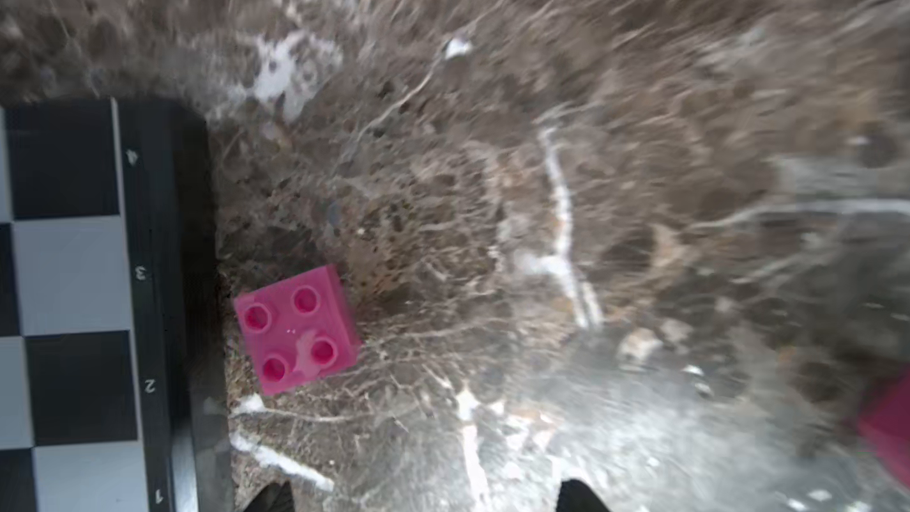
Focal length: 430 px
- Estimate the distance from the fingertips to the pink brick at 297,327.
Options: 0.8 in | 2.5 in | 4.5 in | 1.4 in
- 2.5 in
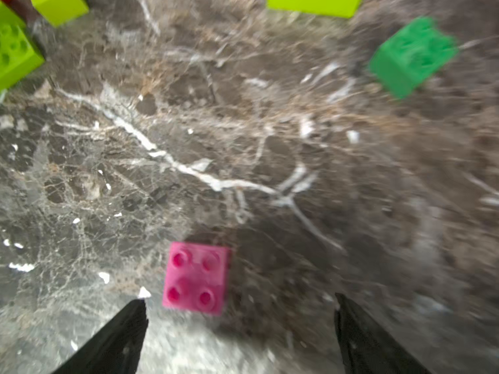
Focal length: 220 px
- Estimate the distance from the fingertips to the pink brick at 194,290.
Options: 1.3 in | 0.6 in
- 1.3 in
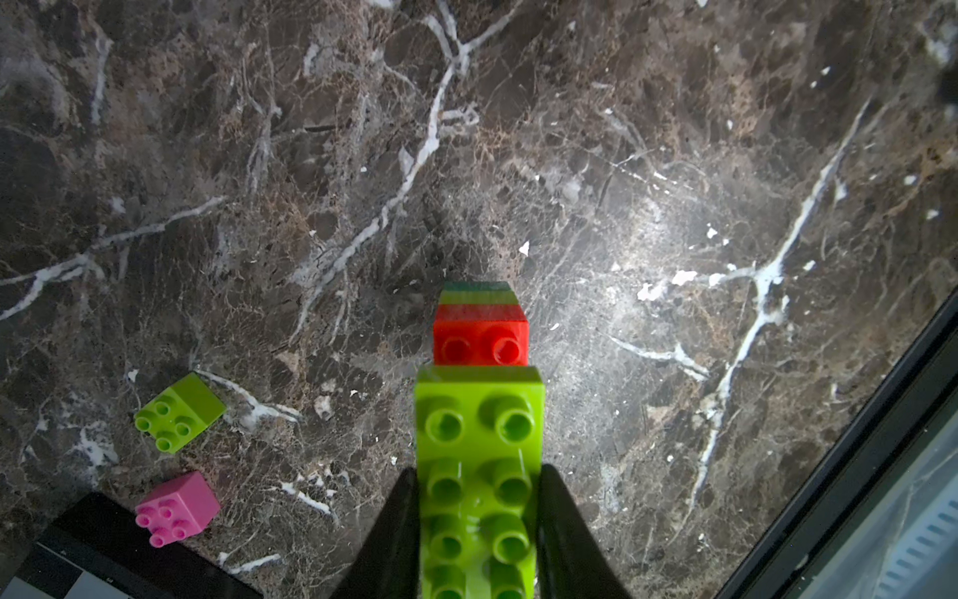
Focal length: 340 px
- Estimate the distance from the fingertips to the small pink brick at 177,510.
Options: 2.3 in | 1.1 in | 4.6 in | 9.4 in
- 9.4 in
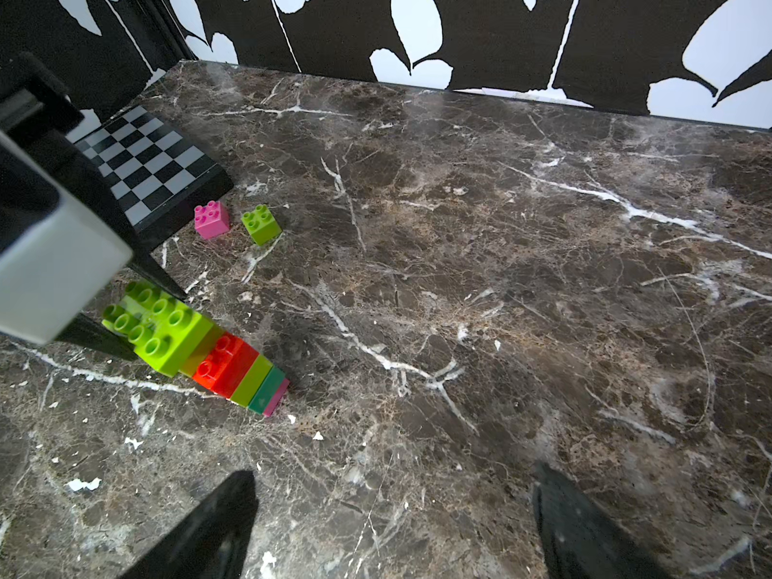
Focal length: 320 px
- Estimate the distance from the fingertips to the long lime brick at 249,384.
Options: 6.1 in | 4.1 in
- 6.1 in
